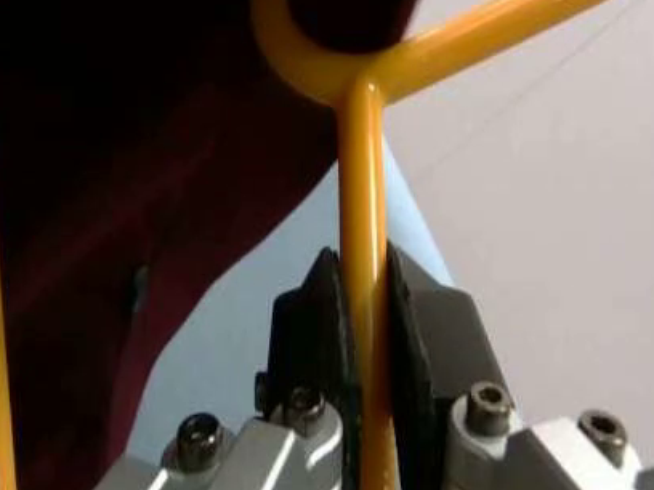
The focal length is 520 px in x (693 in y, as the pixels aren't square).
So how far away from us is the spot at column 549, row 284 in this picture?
571 mm.
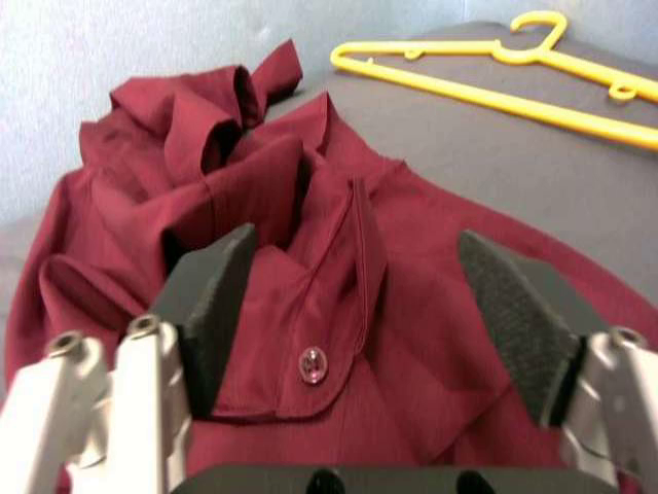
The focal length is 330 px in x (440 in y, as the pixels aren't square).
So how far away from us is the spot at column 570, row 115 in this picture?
273 mm.
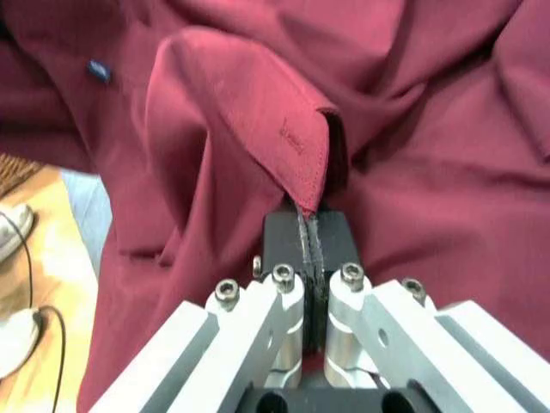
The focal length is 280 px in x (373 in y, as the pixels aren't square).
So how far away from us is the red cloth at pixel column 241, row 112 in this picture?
133 mm.
